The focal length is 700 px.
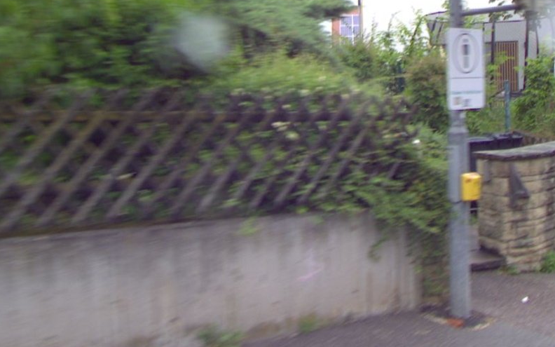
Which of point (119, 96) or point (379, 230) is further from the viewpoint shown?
point (379, 230)

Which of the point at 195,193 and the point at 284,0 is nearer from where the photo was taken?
the point at 195,193

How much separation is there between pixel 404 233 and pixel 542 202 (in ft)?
8.28

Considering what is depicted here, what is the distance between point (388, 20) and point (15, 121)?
2103 centimetres

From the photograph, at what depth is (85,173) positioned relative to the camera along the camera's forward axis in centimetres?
461

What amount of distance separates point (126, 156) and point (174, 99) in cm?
47

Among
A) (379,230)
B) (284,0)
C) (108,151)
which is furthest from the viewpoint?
(284,0)

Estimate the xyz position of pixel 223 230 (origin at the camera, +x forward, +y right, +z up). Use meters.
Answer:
(4.40, -0.34, -0.34)

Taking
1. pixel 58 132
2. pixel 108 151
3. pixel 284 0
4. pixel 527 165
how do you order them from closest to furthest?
pixel 58 132
pixel 108 151
pixel 527 165
pixel 284 0

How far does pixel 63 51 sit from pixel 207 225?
1.40 meters

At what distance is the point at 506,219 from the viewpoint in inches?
280

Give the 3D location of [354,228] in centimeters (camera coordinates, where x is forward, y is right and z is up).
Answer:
(516, 58, -39)

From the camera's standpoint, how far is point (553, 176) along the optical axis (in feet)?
24.4

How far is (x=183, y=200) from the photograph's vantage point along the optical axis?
431 centimetres

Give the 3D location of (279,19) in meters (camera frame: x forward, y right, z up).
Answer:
(7.40, 0.02, 1.58)

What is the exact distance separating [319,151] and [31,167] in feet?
6.73

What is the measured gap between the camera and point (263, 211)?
485cm

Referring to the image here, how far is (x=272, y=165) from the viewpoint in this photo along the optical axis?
511 cm

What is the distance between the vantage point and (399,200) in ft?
17.6

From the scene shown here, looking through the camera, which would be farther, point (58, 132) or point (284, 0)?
point (284, 0)

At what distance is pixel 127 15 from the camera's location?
4.71m

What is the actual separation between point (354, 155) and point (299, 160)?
1.78ft

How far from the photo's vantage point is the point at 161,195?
4.73m
